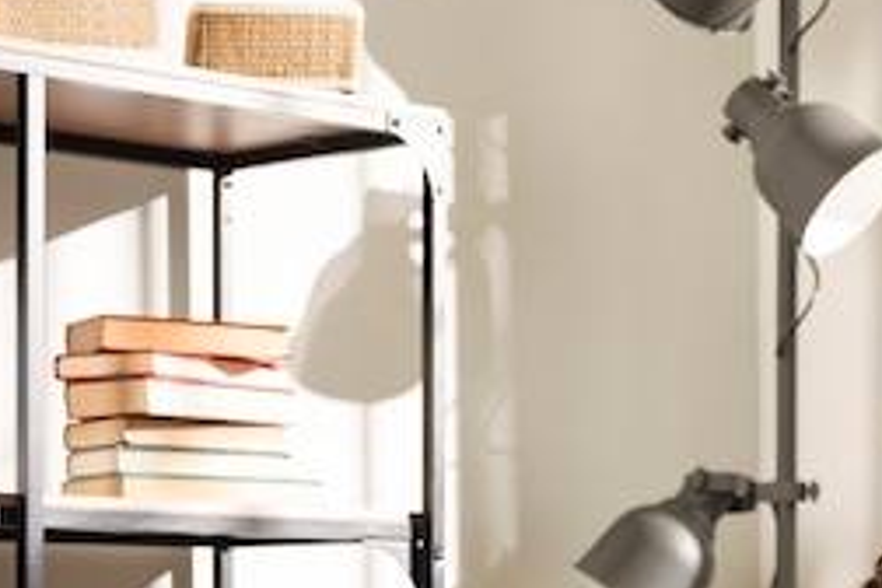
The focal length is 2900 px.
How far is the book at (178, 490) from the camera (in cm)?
323.0
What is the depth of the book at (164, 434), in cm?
325.8
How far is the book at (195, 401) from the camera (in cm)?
325.8
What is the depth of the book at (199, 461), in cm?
326.2
